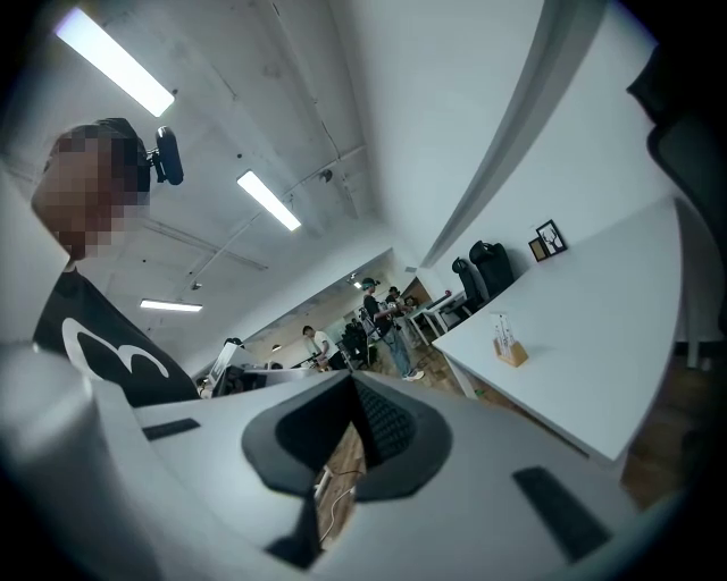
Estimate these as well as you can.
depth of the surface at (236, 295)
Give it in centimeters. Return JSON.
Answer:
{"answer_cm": 364.8}
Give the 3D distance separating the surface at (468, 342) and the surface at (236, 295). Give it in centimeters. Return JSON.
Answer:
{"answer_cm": 456.4}
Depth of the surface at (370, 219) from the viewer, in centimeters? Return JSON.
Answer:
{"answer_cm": 341.5}
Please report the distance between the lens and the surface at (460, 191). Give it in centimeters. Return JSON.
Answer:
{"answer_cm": 104.8}
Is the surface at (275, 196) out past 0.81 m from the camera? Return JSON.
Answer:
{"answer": true}
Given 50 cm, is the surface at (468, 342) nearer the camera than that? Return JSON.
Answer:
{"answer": false}
